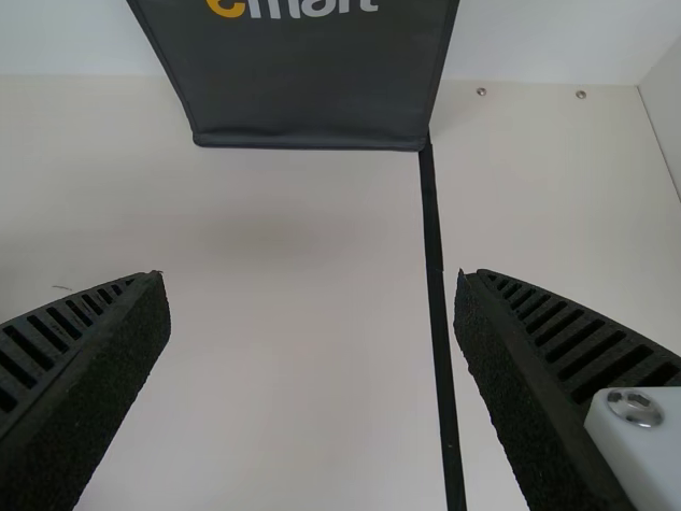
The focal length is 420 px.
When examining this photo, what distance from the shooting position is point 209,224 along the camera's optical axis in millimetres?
495

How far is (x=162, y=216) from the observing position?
0.499m

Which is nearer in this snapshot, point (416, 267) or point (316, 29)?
point (316, 29)

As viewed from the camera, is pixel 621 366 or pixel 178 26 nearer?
pixel 621 366

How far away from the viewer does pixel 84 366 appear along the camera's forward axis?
77mm

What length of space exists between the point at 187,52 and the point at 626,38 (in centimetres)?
53.6

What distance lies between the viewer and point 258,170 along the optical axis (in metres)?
0.527

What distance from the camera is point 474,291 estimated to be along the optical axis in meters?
0.102

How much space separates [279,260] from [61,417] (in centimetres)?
40.7

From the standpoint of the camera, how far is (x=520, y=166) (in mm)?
533

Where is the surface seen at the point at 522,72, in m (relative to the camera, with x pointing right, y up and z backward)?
(0.252, 0.254, -0.581)

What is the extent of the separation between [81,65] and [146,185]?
0.226 meters

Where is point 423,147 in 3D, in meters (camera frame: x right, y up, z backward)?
(0.106, 0.137, -0.538)

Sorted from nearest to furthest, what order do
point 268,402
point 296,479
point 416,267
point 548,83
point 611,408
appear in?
point 611,408 → point 296,479 → point 268,402 → point 416,267 → point 548,83

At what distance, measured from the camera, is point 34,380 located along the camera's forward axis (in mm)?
73

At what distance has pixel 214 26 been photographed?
39.5 cm

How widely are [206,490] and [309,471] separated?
94 millimetres

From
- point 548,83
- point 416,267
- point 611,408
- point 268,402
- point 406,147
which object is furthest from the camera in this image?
point 548,83

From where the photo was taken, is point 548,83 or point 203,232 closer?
point 203,232

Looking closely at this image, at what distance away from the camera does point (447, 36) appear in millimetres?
413

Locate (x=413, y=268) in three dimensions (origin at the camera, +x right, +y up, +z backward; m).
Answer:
(0.082, -0.014, -0.473)

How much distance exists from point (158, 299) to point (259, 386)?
33.2 centimetres

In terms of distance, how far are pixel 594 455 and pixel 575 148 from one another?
0.580 meters
